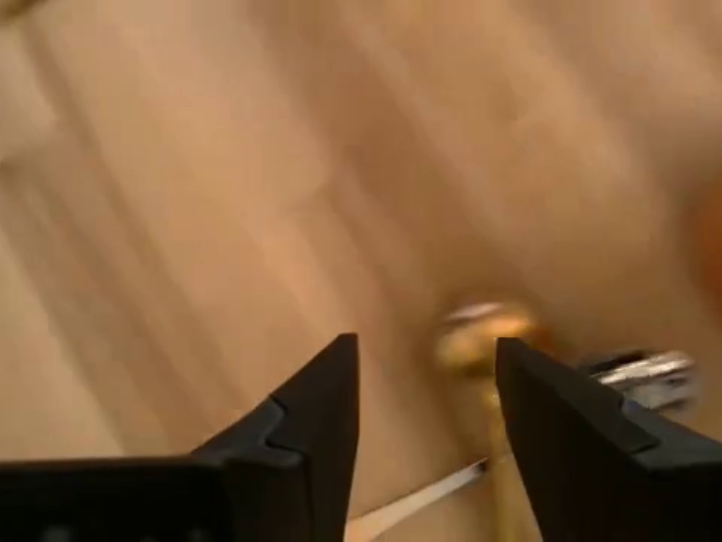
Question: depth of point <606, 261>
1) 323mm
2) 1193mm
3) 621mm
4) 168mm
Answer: 4

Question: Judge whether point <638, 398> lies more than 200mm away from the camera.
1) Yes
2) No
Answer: 2

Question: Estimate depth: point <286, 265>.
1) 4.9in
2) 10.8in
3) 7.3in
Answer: 3

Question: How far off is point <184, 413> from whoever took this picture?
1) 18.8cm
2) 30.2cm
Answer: 1

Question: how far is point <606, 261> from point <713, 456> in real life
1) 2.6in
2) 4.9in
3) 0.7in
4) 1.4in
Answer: 2

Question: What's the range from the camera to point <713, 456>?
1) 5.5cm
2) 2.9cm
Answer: 1

